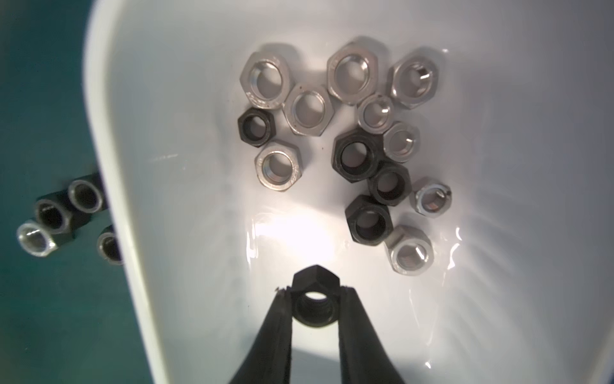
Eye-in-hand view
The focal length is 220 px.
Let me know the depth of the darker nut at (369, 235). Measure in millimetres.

Its depth is about 122 millimetres.

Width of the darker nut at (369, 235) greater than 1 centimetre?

Yes.

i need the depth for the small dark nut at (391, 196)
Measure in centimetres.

12.0 centimetres from the camera.

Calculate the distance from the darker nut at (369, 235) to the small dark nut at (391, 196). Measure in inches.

About 0.9 inches.

